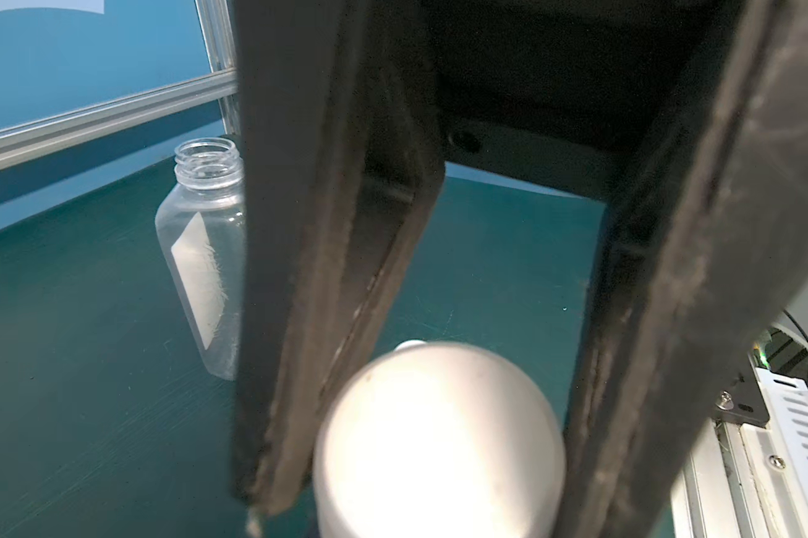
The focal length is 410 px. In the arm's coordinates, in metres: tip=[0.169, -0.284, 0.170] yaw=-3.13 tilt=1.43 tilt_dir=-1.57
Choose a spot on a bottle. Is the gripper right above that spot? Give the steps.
Bottle: pixel (199, 214)
Where the gripper would land: (445, 508)
Gap right in the image ≈ -0.142 m
Gap up in the image ≈ 0.170 m
Image right, in the arm's axes = (cos(yaw), sin(yaw)) = (cos(-3.13), sin(-3.13)) = (-1.000, -0.012)
Image up, in the arm's axes = (-sin(yaw), cos(yaw)) = (0.012, -1.000)
Move = gap right * image right + gap up * image up = -0.142 * (-1.000, -0.012) + 0.170 * (0.012, -1.000) = (0.144, -0.168) m
Target = tip + move = (0.169, -0.284) + (0.144, -0.168) = (0.313, -0.452) m
Length of the move = sqrt(0.144^2 + (-0.168)^2) = 0.221 m
Lined up (within 0.02 m)? 0.221 >= 0.02, so no
